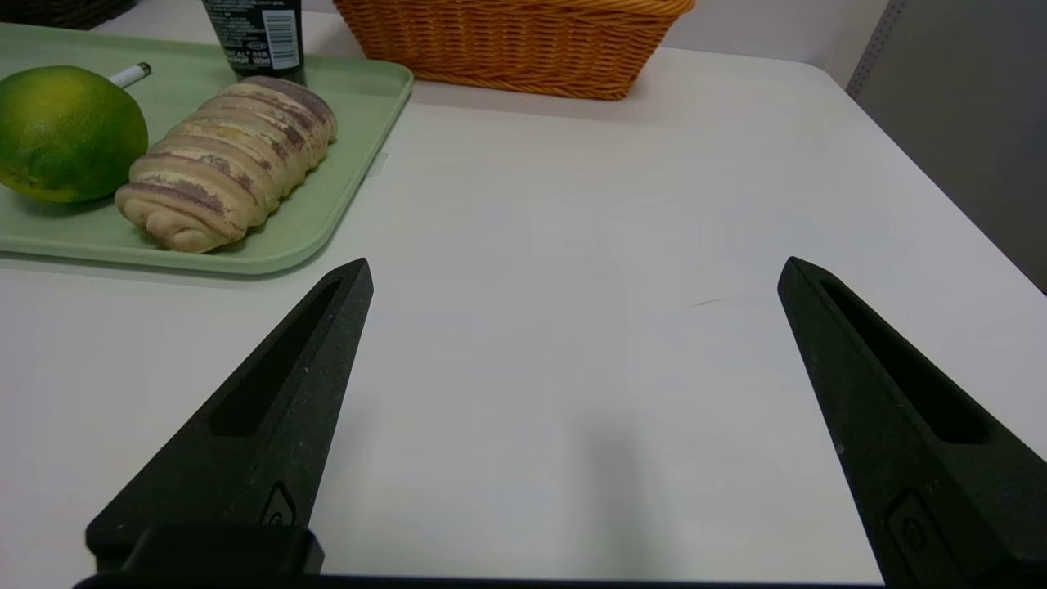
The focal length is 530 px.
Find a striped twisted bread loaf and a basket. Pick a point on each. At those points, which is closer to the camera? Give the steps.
Striped twisted bread loaf: at (213, 178), depth ≈ 25.5 cm
Basket: at (568, 47), depth ≈ 41.4 cm
Compare the depths: 25.5 < 41.4
Closer to the camera: striped twisted bread loaf
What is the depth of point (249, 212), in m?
0.27
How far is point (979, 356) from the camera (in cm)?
26.3
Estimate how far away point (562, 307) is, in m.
0.27
